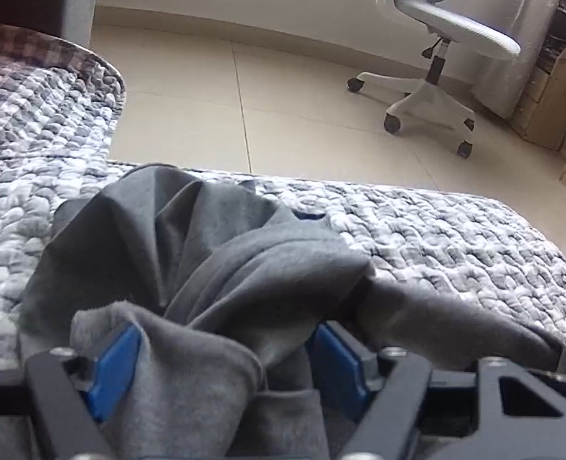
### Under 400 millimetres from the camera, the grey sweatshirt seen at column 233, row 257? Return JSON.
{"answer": true}

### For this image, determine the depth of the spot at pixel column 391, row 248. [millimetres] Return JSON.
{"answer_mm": 344}

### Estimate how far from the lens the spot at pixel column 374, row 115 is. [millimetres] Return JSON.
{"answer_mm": 1729}

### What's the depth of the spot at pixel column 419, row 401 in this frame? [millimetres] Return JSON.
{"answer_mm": 81}

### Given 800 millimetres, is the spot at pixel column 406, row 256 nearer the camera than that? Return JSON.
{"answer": true}

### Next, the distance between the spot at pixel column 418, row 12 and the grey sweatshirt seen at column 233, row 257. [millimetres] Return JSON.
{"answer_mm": 1570}

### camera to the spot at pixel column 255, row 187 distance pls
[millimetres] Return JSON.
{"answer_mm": 361}

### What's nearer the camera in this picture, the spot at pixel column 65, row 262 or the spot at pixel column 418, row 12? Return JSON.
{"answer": "spot at pixel column 65, row 262"}

